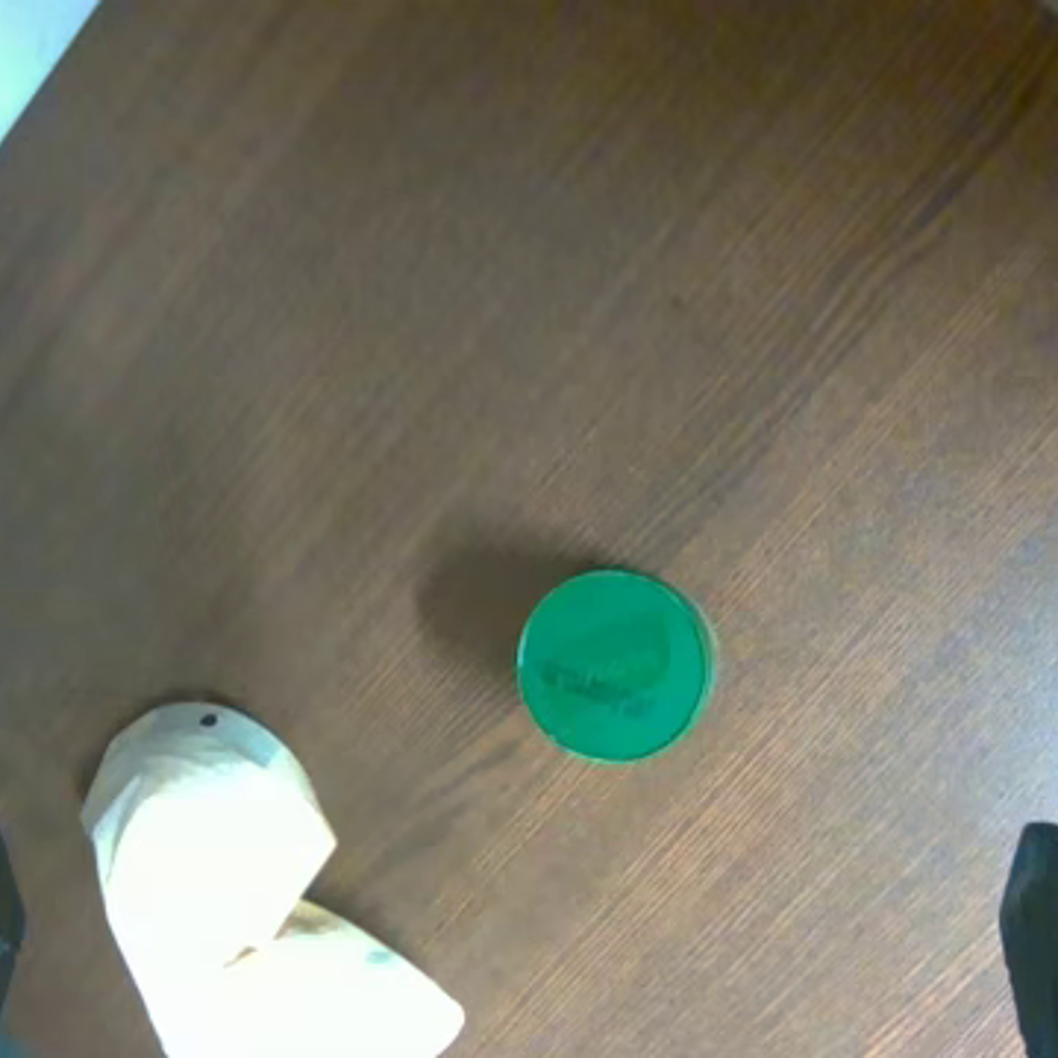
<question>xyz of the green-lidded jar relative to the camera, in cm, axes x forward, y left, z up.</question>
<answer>(32.8, -3.3, -4.7)</answer>
